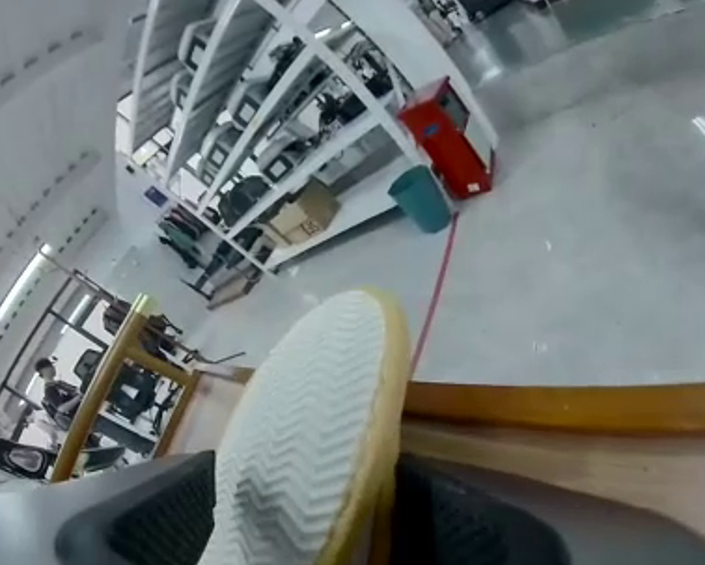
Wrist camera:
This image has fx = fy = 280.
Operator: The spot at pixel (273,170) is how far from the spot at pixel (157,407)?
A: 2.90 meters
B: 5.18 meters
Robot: A: 2.90 meters
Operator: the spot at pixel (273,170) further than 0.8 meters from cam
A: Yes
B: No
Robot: A: Yes
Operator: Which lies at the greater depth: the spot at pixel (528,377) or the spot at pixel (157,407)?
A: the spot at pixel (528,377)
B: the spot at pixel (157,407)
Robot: B: the spot at pixel (157,407)
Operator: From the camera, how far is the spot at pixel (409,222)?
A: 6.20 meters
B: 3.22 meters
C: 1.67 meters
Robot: C: 1.67 meters
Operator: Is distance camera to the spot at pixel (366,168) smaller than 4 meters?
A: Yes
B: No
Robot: A: Yes
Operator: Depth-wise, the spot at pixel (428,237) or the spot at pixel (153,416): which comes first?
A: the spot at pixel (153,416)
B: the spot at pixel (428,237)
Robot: B: the spot at pixel (428,237)
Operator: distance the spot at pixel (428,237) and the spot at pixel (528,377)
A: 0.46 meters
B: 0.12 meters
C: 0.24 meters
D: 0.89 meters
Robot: D: 0.89 meters
